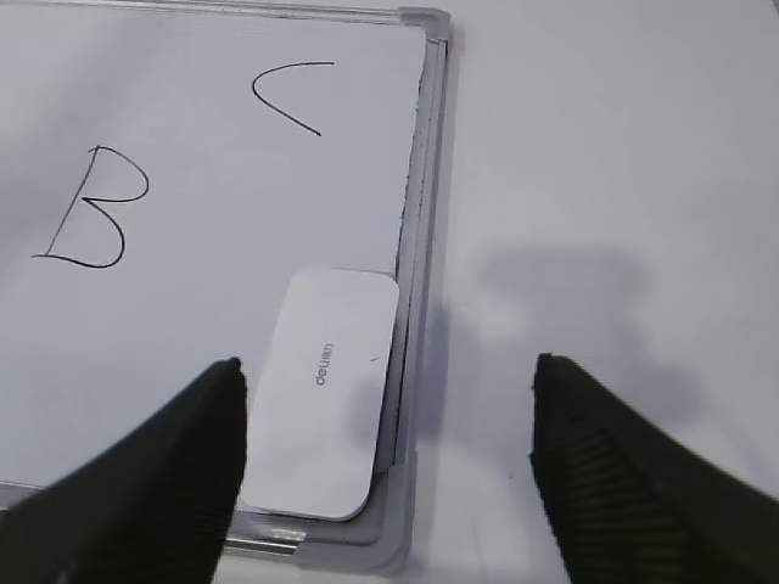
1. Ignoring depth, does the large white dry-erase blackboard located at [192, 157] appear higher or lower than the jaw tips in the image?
Higher.
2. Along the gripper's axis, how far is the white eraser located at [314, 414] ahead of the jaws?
12.6 cm.
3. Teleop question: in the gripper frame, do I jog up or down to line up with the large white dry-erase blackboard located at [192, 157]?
Down.
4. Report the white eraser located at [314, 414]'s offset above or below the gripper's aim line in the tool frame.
10.3 cm down.
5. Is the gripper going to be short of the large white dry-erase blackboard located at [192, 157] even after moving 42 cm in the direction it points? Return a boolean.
False
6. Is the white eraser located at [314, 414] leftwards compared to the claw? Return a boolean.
True
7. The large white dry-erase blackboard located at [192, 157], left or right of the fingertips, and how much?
13.4 cm left.
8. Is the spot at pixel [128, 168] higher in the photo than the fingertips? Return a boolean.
True.
